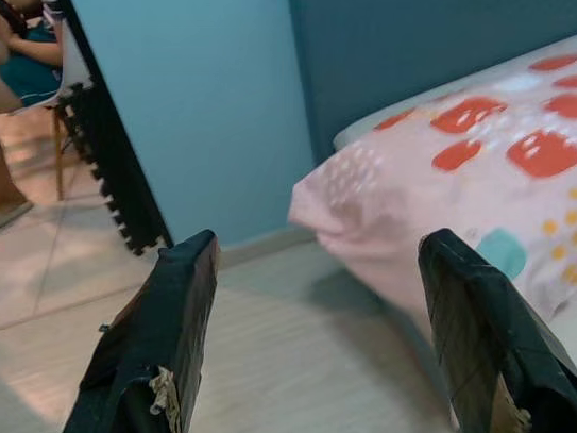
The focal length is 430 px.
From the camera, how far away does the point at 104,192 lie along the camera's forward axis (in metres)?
1.207

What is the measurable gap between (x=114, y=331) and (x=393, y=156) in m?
0.547

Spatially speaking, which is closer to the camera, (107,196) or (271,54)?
(271,54)

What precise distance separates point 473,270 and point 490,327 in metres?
0.012

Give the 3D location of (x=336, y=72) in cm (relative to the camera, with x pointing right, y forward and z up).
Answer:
(10.6, 94.5, 31.9)

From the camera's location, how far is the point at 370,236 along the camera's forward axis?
0.565m

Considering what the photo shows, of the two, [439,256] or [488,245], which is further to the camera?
[488,245]

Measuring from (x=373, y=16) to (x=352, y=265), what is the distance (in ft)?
1.933

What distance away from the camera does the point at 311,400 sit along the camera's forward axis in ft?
3.022

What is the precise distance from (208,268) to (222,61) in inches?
36.65

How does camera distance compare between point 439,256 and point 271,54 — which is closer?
point 439,256

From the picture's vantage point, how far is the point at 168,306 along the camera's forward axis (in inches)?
2.85

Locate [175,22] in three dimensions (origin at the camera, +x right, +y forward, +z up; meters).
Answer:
(-0.236, 0.878, 0.406)

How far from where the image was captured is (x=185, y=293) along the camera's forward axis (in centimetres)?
7.6

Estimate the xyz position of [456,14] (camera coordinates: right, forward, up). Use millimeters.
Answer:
(379, 958, 456)

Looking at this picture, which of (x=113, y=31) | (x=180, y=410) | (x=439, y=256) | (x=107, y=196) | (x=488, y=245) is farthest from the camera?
(x=107, y=196)

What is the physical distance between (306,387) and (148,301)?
0.942 m

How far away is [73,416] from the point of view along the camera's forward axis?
6.2cm

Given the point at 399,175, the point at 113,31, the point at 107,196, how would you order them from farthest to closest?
the point at 107,196, the point at 113,31, the point at 399,175

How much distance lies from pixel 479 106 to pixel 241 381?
0.747 m

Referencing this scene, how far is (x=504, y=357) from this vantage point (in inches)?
2.70

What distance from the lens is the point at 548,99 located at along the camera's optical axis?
568mm

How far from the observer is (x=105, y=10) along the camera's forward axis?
0.831m
